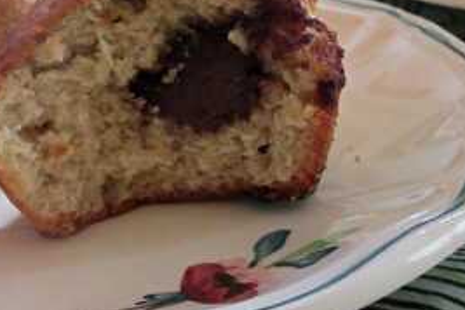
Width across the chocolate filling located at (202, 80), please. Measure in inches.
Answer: It measures about 0.9 in.
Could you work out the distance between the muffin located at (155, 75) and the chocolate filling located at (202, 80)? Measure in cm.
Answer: Approximately 0.8 cm.
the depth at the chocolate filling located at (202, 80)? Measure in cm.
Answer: Maybe 28.8 cm.
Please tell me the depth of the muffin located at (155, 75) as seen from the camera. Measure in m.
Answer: About 0.289 m from the camera.
